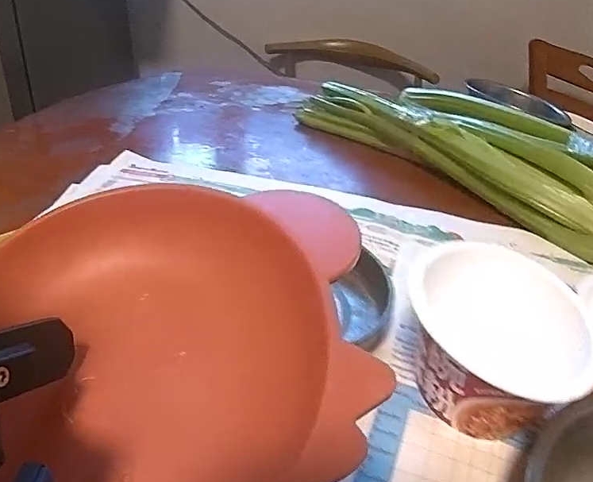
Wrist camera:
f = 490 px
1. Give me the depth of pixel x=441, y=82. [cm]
139.7 centimetres
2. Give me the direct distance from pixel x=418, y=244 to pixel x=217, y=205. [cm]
23.6 centimetres
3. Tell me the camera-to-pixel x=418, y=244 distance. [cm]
36.4 centimetres
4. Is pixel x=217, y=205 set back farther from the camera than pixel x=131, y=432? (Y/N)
Y
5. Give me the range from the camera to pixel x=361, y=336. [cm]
24.9 centimetres
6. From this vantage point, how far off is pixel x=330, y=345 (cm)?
11.2 centimetres
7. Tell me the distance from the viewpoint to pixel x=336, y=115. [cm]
56.4 centimetres
